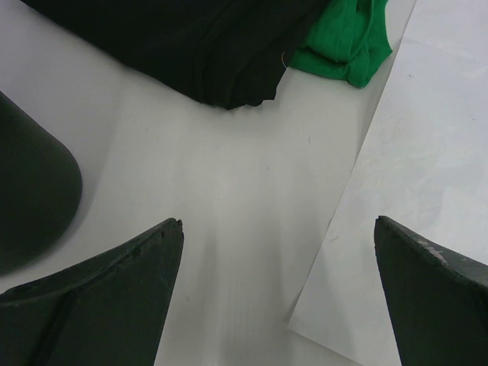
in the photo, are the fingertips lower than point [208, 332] no
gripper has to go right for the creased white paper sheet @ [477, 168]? yes
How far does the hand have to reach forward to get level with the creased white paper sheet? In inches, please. 2.8
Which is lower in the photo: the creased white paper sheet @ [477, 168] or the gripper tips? the gripper tips
